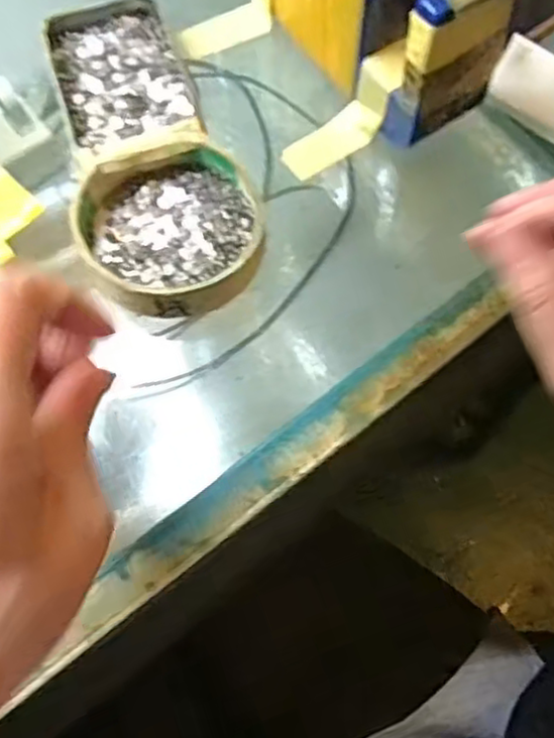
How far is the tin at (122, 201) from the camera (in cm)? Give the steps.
Edge pixels: (73, 229), (264, 229)
True size ≈ 8.5 cm
Size in the image = 264 − 73 = 191 px
Focal length ≈ 690 px
Depth = focal length × true size / size in the image = 690 × 8.5 / 191 = 30.7 cm
